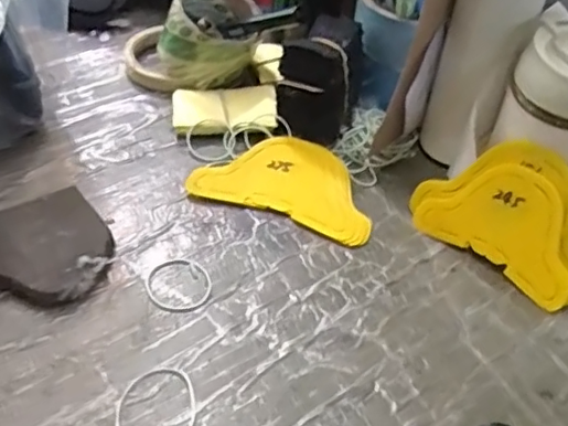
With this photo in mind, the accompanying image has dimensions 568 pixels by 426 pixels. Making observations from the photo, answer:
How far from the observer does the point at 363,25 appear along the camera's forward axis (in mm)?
571

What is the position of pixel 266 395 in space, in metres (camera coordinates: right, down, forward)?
(-0.011, 0.115, 0.419)

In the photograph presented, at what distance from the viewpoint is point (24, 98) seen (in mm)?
546

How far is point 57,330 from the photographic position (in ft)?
1.456

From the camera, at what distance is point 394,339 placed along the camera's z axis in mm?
454

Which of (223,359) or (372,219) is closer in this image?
(223,359)

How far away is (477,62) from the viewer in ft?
1.625

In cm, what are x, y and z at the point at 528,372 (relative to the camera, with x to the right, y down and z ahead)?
(16.6, 10.8, 44.1)

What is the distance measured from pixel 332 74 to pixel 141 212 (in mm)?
195

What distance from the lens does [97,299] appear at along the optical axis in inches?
18.18

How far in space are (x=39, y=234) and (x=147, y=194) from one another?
0.296 feet

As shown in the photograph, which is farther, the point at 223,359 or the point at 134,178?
the point at 134,178

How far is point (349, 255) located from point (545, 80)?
0.628ft

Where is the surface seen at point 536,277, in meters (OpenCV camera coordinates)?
(0.188, 0.048, 0.479)

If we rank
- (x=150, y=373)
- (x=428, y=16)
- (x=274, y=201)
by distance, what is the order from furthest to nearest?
(x=274, y=201)
(x=428, y=16)
(x=150, y=373)

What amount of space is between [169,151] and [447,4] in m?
0.261

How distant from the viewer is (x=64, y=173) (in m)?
0.540

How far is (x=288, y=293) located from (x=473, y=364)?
0.137 m

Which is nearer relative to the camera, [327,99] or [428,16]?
[428,16]

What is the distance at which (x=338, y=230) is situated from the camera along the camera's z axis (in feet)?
1.689

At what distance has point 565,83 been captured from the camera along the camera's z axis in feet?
1.418

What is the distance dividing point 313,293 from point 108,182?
19.3 cm

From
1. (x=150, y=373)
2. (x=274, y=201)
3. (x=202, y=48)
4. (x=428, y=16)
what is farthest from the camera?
(x=202, y=48)
